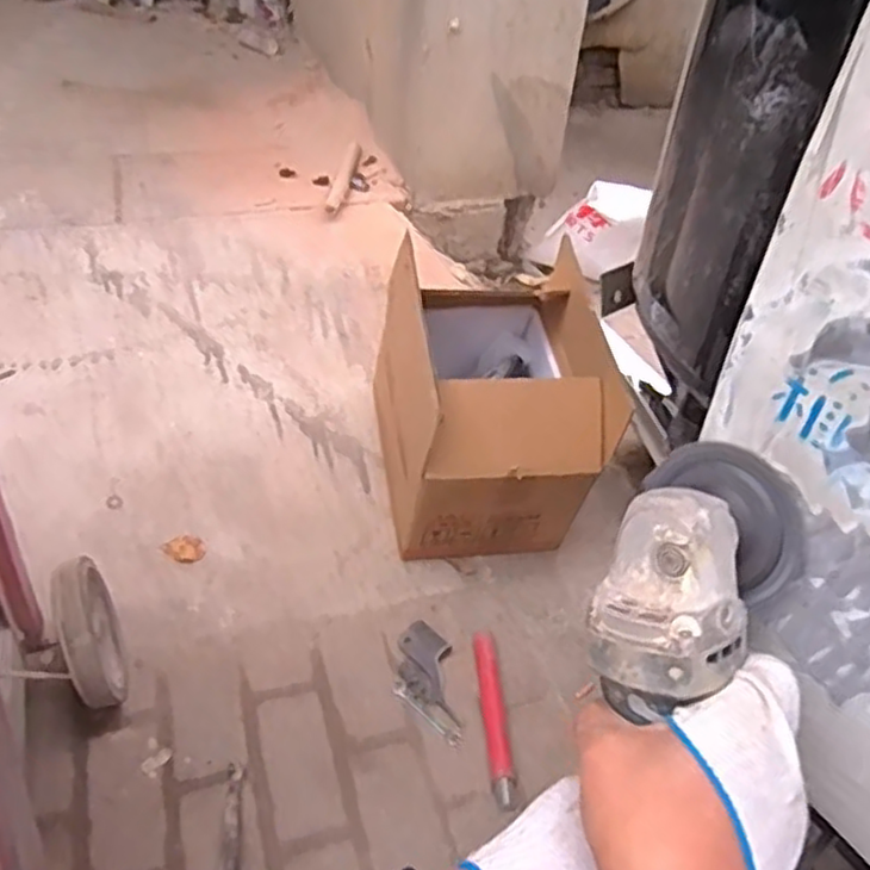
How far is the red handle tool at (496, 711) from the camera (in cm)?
105.5
